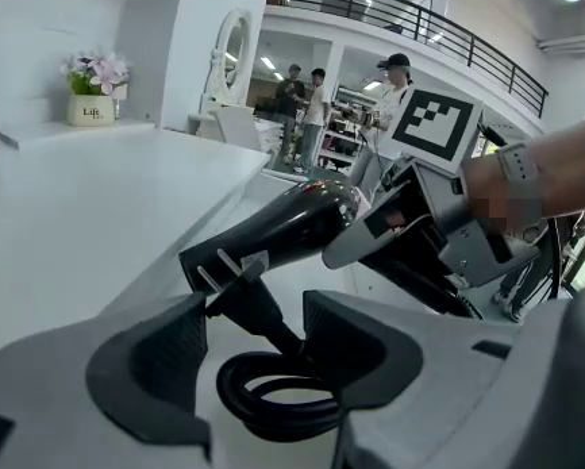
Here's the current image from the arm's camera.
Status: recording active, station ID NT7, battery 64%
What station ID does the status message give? The station ID is NT7.
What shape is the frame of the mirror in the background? The mirror frame is oval.
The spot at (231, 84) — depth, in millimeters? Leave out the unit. 1355
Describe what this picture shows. A gripper's jaws are near a black hair dryer and its bundled cord, with another hand-held gripper beside it, a white table with flowers on the left, and people standing in the background.
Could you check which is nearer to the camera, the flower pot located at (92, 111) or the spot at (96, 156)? spot at (96, 156)
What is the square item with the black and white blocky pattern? A fiducial marker
